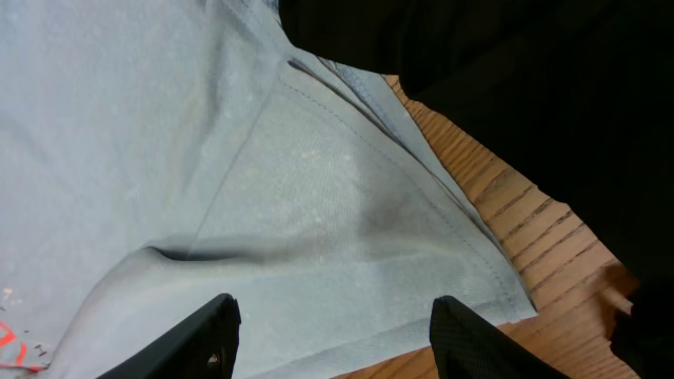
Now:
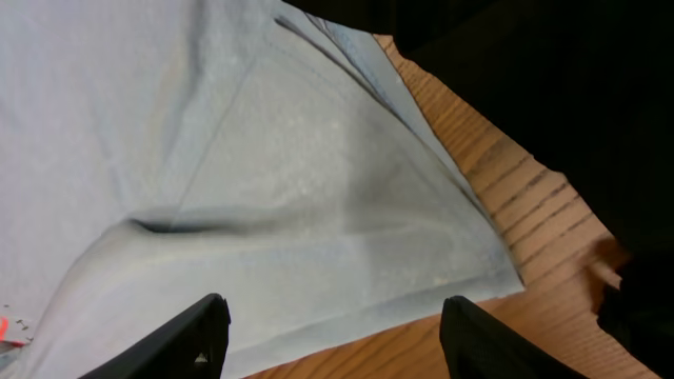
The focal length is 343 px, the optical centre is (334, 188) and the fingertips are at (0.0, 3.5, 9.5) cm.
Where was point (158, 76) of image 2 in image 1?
[178, 113]
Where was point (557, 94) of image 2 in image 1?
[557, 129]
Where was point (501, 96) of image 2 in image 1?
[504, 130]
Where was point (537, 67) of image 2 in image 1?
[537, 105]
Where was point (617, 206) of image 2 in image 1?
[622, 234]
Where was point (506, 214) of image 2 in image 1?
[514, 240]
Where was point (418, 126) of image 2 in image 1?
[426, 158]
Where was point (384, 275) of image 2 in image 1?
[397, 301]
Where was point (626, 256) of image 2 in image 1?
[635, 282]
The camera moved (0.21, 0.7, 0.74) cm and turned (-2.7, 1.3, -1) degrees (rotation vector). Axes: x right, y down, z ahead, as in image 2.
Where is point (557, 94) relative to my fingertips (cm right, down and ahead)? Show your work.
Same point in image 1: (557, 129)
Lens distortion: small
With the camera's turn undone = (557, 129) rotated by (2.7, -1.3, 1) degrees = (549, 117)
Disparity in y = 117 - 94 = 23 px
Pixels from centre = 117 - 188 = -71 px
Depth = (focal length · move down - pixels from centre · move ahead) / disparity = (343 · 0.7 - (-71) · 0.74) / 23 = (240.1 - (-52.54)) / 23 = 292.64 / 23 = 12.7 cm
Right of the camera = (x - centre x) · depth / focal length = (557 - 334) · 12.7 / 343 = 8.3 cm
Down from the camera = (y - centre y) · depth / focal length = (94 - 188) · 12.7 / 343 = -3.5 cm
From the fingertips = (right, down, depth) - fingertips = (8.3, -3.5, 12.7) - (0.0, 3.5, 9.5) = (8.3, -7.0, 3.2) cm
Between the fingers? no
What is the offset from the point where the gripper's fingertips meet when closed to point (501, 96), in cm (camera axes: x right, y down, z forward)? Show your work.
Same point in image 1: (504, 130)
Lens distortion: small
With the camera's turn undone = (504, 130) rotated by (2.7, -1.3, 1) degrees = (497, 117)
Disparity in y = 117 - 96 = 21 px
Pixels from centre = 117 - 188 = -71 px
Depth = (focal length · move down - pixels from centre · move ahead) / disparity = (343 · 0.7 - (-71) · 0.74) / 21 = (240.1 - (-52.54)) / 21 = 292.64 / 21 = 13.9 cm
Right of the camera ≈ 6.9 cm
Down from the camera ≈ -3.8 cm
From the fingertips = (right, down, depth) - fingertips = (6.9, -3.8, 13.9) - (0.0, 3.5, 9.5) = (6.9, -7.3, 4.4) cm
Between the fingers? no
